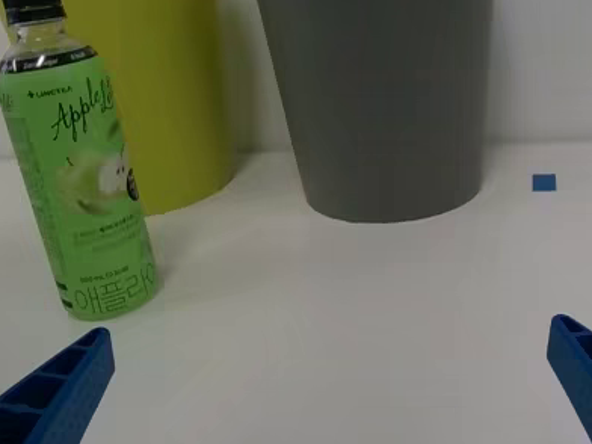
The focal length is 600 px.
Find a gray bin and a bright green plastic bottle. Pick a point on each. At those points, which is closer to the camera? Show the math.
Gray bin: pixel (382, 61), depth ≈ 41.2 cm
Bright green plastic bottle: pixel (76, 160), depth ≈ 34.3 cm
Comparison: 34.3 < 41.2
Closer: bright green plastic bottle
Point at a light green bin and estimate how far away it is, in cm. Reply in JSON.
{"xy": [150, 70], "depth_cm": 49.5}
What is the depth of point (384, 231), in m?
0.452
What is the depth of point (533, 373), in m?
0.287
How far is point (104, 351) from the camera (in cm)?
14.5
